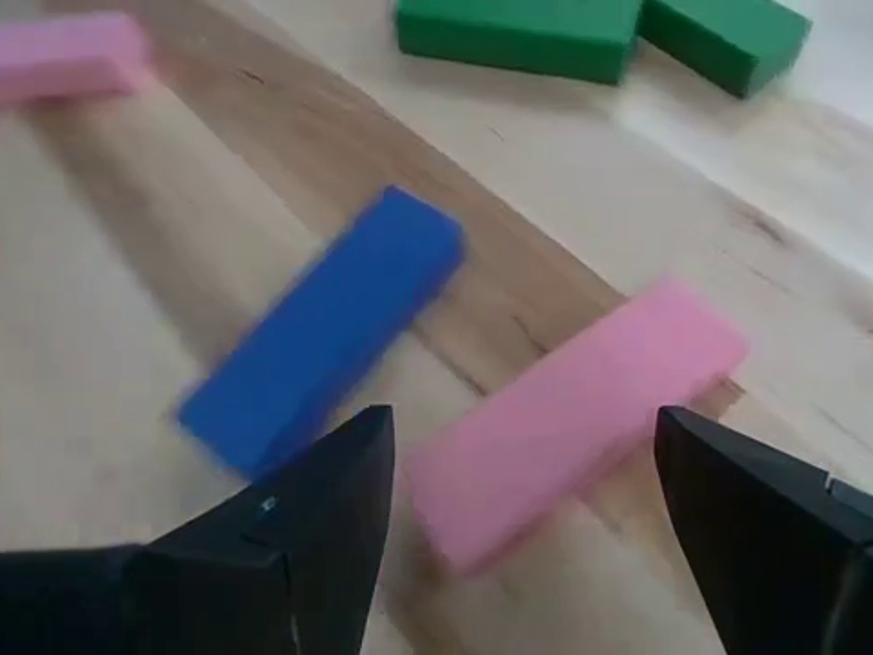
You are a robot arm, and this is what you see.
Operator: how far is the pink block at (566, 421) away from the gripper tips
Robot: 0.014 m.
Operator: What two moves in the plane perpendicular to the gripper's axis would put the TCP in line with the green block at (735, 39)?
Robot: 0.059 m right; 0.073 m up.
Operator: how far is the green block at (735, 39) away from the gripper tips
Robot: 0.127 m.
